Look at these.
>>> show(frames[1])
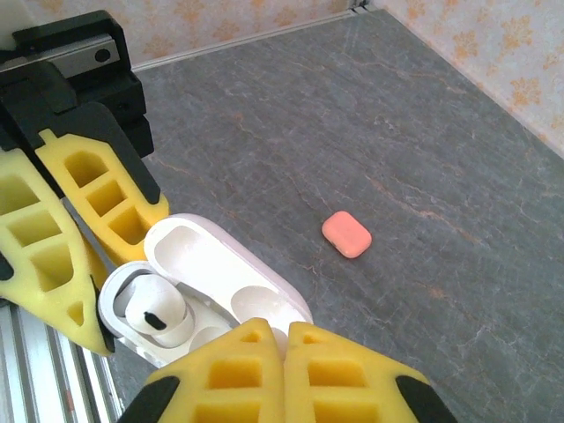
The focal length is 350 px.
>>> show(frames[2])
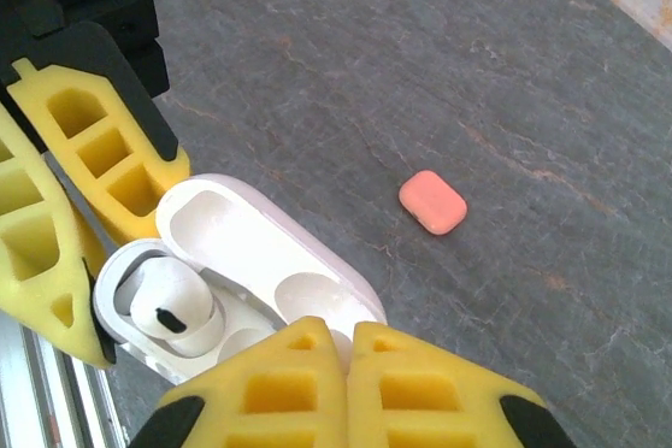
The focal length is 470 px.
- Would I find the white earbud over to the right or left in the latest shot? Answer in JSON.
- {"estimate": "left"}
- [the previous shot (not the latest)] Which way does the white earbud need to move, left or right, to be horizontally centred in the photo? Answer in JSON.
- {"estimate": "right"}
